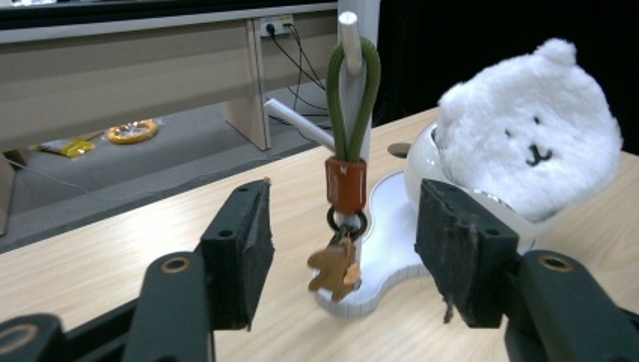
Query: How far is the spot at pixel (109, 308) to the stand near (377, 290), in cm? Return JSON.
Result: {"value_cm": 22.4}
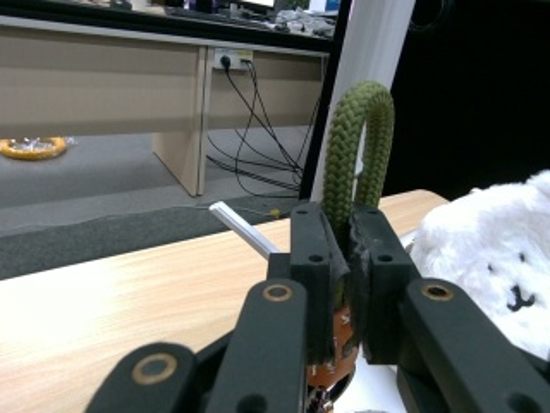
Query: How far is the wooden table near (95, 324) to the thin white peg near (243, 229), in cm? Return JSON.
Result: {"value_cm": 20.7}
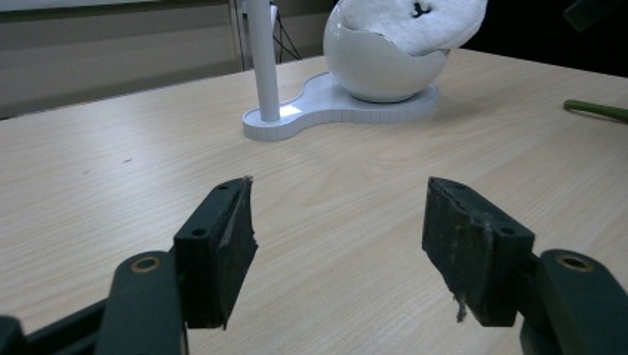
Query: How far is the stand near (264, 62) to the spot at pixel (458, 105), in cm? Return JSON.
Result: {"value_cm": 23.6}
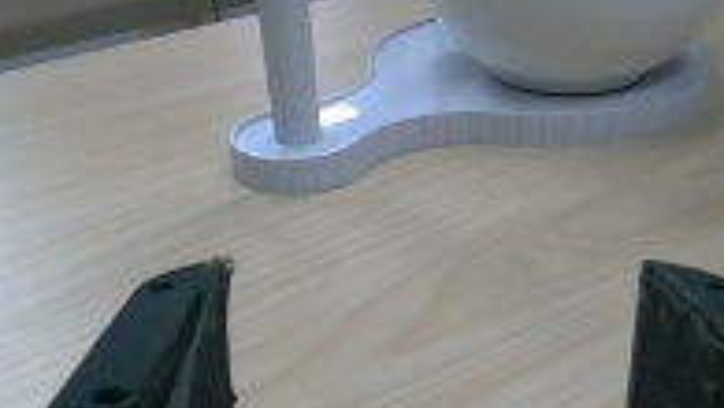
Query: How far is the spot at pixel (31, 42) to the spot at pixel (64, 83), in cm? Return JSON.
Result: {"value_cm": 132.9}
